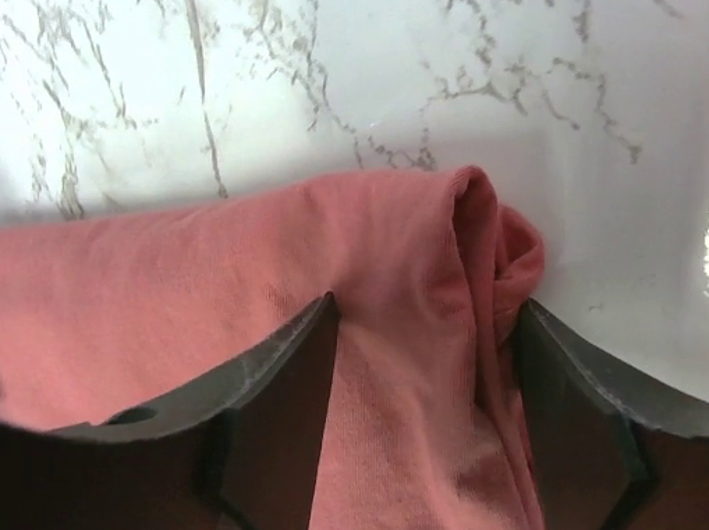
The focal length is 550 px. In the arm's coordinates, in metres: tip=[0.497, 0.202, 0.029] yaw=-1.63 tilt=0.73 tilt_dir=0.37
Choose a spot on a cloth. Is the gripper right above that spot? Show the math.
Cloth: pixel (113, 310)
Spot straight below the gripper: (423, 310)
Offset right in the picture ≈ -0.103 m
Offset up in the picture ≈ -0.009 m
Picture right, in the arm's axes = (cos(yaw), sin(yaw)) = (cos(-1.63), sin(-1.63)) = (-0.059, -0.998)
Picture up, in the arm's axes = (-sin(yaw), cos(yaw)) = (0.998, -0.059)
Move = offset right · picture right + offset up · picture up = -0.103 · (-0.059, -0.998) + (-0.009) · (0.998, -0.059) = (-0.003, 0.103) m
New position = tip + move = (0.497, 0.202) + (-0.003, 0.103) = (0.494, 0.305) m
Length of the move = √((-0.003)² + 0.103²) = 0.103 m
Lined up (within 0.02 m)? 0.103 ≥ 0.02, so no
